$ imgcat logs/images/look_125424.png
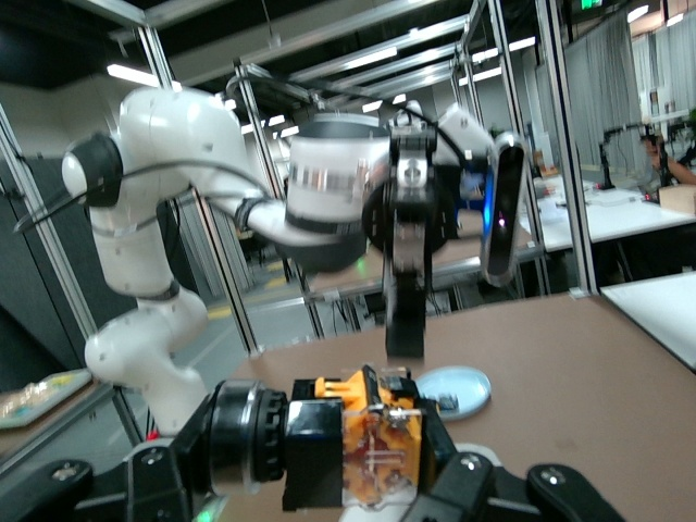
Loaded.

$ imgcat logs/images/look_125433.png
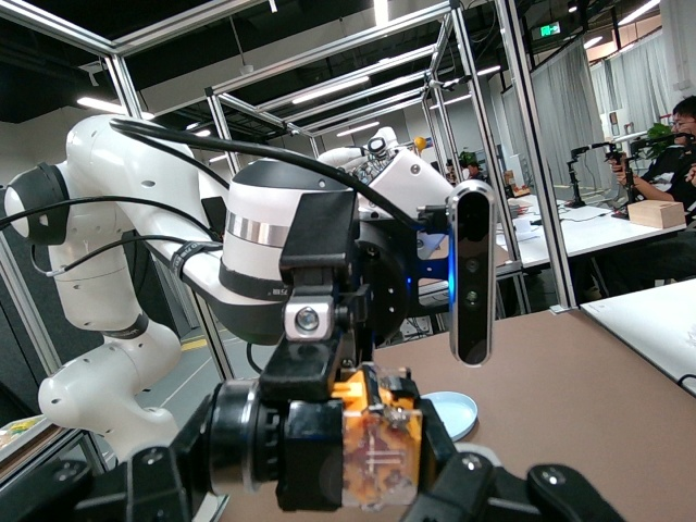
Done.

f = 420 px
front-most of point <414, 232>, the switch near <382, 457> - the switch near <382, 457>
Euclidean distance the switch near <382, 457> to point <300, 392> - 3.1 centimeters
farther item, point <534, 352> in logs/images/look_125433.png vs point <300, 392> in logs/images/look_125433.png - point <534, 352> in logs/images/look_125433.png
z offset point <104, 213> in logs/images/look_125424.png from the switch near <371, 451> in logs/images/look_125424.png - 48.8 centimeters
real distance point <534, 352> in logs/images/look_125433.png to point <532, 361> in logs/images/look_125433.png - 4.6 centimeters
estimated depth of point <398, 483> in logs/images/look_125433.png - 12.7 centimeters
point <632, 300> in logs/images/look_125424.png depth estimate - 116.5 centimeters
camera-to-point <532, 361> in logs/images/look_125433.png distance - 105.4 centimeters
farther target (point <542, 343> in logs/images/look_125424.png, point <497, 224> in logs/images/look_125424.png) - point <542, 343> in logs/images/look_125424.png
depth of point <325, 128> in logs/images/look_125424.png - 36.9 centimeters
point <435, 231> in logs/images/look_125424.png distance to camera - 31.1 centimeters
